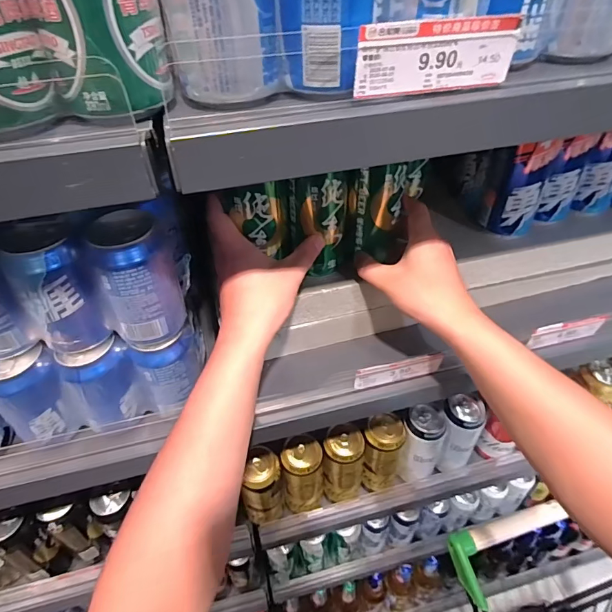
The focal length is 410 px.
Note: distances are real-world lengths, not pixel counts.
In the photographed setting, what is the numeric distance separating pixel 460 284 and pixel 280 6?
0.296 m

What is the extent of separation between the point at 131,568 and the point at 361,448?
39.5 centimetres

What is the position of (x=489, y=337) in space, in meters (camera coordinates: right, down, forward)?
(0.168, 0.027, 0.391)

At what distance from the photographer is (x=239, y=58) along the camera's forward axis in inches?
8.87

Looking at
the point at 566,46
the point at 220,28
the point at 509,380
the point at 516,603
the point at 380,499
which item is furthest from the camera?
the point at 516,603

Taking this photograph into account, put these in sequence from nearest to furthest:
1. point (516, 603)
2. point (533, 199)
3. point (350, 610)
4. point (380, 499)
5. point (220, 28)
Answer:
point (220, 28) < point (533, 199) < point (380, 499) < point (350, 610) < point (516, 603)

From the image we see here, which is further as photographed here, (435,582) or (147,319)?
(435,582)

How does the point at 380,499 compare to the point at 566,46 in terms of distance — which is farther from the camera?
the point at 380,499

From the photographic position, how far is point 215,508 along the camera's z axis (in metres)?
0.339

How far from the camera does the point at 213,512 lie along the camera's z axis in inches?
13.30

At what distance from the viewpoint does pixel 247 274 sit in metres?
0.382

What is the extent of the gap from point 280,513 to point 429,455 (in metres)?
0.263

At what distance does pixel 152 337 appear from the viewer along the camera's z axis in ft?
1.229

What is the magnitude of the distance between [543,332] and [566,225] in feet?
0.547

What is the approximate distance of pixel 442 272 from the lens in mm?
414

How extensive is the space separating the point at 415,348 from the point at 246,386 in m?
0.265

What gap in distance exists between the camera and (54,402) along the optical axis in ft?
1.328

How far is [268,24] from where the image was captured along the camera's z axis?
22.8 cm

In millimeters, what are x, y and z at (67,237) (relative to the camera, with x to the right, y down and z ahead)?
(-194, -56, 322)

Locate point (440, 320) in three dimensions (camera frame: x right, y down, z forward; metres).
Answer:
(0.128, 0.012, 0.404)

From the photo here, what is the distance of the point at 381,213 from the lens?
439 millimetres

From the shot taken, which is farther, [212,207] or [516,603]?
[516,603]

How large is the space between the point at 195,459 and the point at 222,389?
5.7 centimetres
